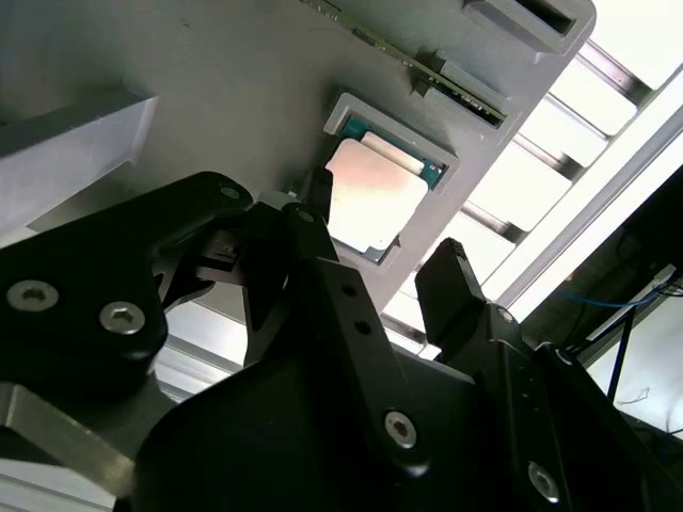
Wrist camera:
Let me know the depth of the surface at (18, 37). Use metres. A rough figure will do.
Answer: 0.17 metres from the camera.
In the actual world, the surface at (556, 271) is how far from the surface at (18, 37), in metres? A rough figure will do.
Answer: Looks like 0.27 metres.
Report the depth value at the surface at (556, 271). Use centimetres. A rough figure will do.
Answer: The depth is 22 centimetres.
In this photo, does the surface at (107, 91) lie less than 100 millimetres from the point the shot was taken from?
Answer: no
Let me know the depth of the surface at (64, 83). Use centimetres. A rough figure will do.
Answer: About 18 centimetres.
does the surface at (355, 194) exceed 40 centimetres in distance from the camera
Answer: no
